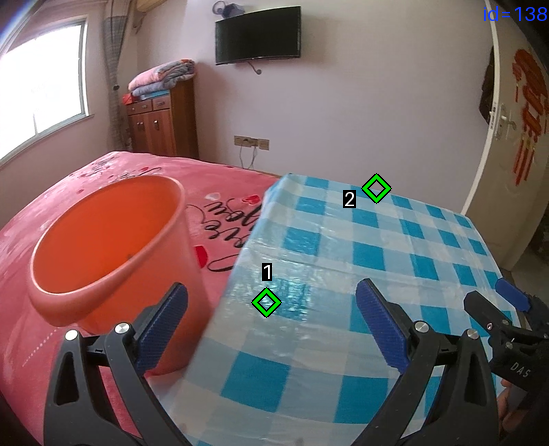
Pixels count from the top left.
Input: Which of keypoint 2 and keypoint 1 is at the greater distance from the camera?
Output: keypoint 2
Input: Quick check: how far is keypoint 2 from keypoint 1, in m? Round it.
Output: 1.47
